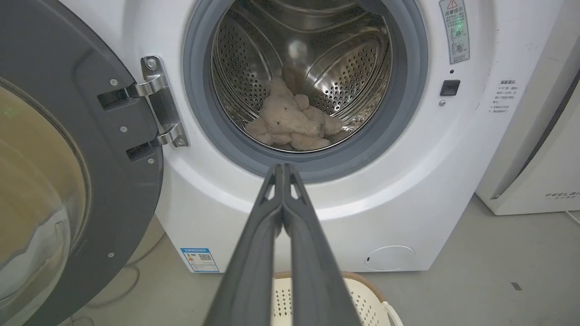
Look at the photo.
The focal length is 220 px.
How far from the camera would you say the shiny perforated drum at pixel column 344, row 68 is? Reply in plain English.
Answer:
The depth of the shiny perforated drum at pixel column 344, row 68 is 66 centimetres.
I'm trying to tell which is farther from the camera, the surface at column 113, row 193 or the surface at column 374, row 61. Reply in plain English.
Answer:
Seen from the camera, of the surface at column 113, row 193 and the surface at column 374, row 61 the further one is the surface at column 374, row 61.
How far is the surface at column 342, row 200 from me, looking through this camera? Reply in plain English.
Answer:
The distance from the camera to the surface at column 342, row 200 is 43 centimetres.
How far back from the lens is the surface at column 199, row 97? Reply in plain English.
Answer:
The surface at column 199, row 97 lies at roughly 32 centimetres from the camera.
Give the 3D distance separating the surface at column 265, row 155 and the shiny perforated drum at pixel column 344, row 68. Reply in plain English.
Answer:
The distance separating the surface at column 265, row 155 and the shiny perforated drum at pixel column 344, row 68 is roughly 41 centimetres.
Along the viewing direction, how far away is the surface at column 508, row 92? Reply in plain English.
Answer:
The range from the camera to the surface at column 508, row 92 is 28 centimetres.
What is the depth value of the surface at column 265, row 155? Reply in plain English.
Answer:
The surface at column 265, row 155 is at a depth of 44 centimetres.
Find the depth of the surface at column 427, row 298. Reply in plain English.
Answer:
The estimated depth of the surface at column 427, row 298 from the camera is 51 centimetres.
